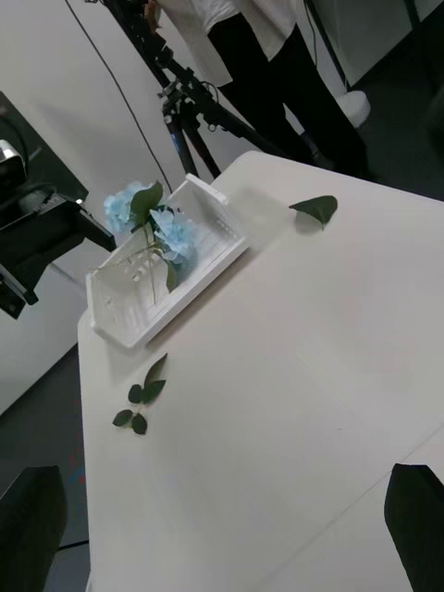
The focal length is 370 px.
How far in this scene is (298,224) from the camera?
0.696 meters

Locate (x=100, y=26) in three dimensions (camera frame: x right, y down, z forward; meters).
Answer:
(-0.630, -1.461, 1.937)

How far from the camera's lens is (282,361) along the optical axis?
20.66 inches

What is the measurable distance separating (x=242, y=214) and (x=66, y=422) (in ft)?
6.669

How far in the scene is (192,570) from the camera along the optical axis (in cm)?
42.4

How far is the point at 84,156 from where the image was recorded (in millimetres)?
2239

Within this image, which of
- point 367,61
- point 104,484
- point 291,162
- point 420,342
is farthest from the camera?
point 367,61

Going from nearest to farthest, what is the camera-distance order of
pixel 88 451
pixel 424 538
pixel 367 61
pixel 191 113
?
pixel 424 538 < pixel 88 451 < pixel 191 113 < pixel 367 61

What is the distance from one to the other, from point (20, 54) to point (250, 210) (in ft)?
6.127

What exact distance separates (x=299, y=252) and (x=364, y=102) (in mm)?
2006

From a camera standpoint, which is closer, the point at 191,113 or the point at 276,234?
the point at 276,234

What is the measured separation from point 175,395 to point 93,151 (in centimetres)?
206.2

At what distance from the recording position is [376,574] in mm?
317

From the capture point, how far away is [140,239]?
0.901m

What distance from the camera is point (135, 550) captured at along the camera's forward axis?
0.491 meters

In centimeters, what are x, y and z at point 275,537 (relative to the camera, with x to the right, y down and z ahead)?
(6.2, 25.9, 38.8)

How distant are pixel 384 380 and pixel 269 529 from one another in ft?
0.687

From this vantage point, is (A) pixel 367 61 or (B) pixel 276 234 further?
(A) pixel 367 61

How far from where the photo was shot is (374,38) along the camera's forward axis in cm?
233.9

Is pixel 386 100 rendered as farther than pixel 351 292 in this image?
Yes

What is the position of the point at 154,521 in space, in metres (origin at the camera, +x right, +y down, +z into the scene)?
(-0.086, 0.310, 0.499)

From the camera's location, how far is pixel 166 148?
2372 millimetres

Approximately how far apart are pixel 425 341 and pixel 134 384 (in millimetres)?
521
